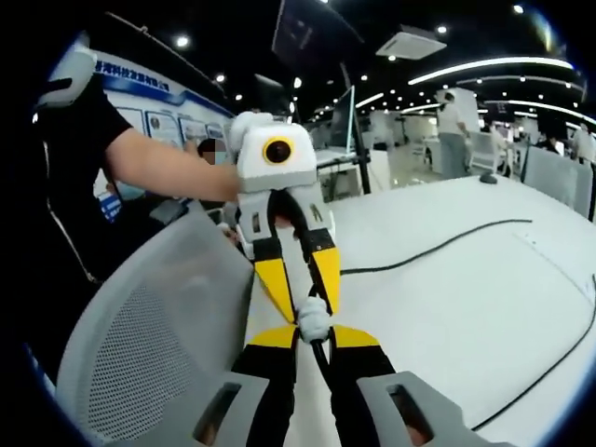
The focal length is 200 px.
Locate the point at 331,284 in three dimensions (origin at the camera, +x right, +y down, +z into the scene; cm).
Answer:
(2.0, 4.2, 15.1)

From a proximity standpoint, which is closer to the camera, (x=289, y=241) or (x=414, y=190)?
(x=289, y=241)

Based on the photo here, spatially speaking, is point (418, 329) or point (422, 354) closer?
point (422, 354)

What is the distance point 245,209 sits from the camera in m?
0.175

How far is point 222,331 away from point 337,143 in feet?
2.491

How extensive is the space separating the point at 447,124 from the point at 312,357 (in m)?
3.900

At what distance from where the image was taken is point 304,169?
0.169 meters

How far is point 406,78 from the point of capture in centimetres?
353.7

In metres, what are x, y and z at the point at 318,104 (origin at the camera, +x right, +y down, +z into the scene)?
(0.384, -3.521, 4.700)

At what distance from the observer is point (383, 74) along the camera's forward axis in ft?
11.592

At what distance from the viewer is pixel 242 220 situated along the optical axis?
0.172 m

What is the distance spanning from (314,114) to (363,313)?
5776 millimetres

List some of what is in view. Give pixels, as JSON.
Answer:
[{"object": "short black cable", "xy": [322, 357]}]

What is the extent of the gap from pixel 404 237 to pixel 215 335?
15.19 inches

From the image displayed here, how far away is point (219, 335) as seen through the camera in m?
0.227

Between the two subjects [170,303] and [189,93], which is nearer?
[170,303]

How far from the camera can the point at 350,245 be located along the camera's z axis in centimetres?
39.9

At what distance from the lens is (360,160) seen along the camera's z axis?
774mm
